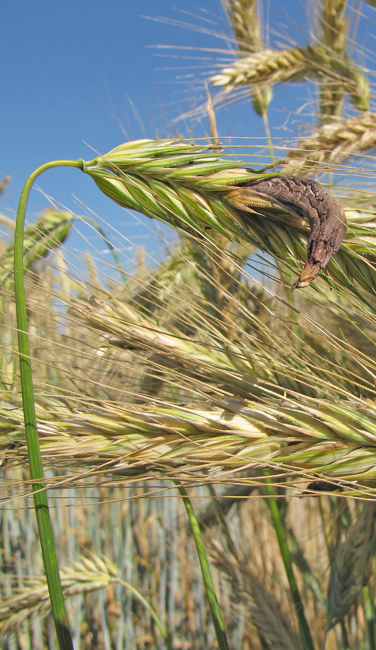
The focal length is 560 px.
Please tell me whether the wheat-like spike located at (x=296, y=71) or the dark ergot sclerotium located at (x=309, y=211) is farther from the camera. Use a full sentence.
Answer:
Looking at the wheat-like spike located at (x=296, y=71) and the dark ergot sclerotium located at (x=309, y=211), the one further back is the wheat-like spike.
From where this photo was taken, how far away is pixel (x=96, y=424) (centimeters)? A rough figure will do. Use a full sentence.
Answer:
Seen from the camera, pixel (x=96, y=424) lies at a depth of 11 centimeters.
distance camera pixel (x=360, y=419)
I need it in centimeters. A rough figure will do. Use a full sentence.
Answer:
Pixel (x=360, y=419) lies at roughly 11 centimeters from the camera.
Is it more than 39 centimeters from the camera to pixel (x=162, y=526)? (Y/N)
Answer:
N
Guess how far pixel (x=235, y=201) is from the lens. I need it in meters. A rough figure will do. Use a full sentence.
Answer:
In camera coordinates, pixel (x=235, y=201) has a depth of 0.11 meters.
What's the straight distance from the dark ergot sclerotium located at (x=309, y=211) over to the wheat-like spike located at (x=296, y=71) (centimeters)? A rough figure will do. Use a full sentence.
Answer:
The estimated distance from the wheat-like spike located at (x=296, y=71) to the dark ergot sclerotium located at (x=309, y=211) is 17 centimeters.
